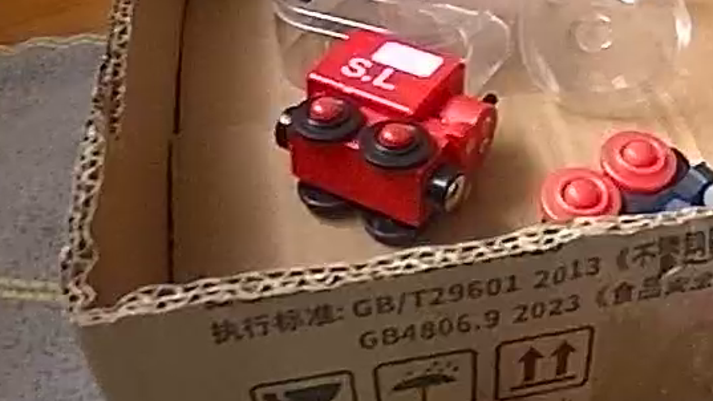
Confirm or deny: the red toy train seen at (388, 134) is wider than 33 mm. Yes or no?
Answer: yes
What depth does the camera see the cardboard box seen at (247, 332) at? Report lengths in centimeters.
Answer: 17.3 cm
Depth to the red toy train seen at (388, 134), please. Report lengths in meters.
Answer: 0.245 m
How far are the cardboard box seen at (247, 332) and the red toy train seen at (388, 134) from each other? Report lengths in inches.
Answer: 3.4 in
